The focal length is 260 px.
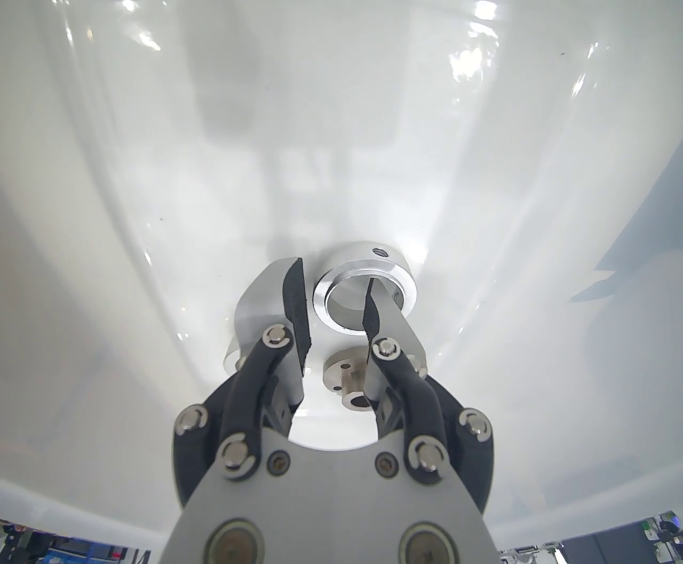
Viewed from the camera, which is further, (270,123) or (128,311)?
(128,311)

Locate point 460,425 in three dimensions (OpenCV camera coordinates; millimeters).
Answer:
(36, 39, 70)

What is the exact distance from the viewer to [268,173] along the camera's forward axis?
0.099 m

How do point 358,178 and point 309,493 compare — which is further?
point 358,178

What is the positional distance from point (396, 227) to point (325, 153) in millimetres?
44

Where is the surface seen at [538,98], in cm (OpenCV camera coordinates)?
(7.2, -6.6, 8.3)

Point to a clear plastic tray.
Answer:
(160, 160)

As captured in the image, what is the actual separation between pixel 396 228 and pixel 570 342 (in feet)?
0.550

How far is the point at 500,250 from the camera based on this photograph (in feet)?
0.403

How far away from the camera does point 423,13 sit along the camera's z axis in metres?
0.069

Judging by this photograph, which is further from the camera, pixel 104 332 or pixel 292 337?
pixel 104 332

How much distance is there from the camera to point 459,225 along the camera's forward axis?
0.114 m

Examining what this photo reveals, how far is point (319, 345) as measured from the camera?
0.167 m

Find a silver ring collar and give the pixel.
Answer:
(374, 256)

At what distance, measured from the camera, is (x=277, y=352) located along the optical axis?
0.258ft

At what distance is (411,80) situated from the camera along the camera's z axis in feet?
0.263

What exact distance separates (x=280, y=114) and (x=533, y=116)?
91 mm

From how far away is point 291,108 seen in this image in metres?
0.085

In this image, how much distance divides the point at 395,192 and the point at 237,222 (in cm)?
6.9

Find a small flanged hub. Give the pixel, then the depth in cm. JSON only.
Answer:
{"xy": [347, 376], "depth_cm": 16.7}
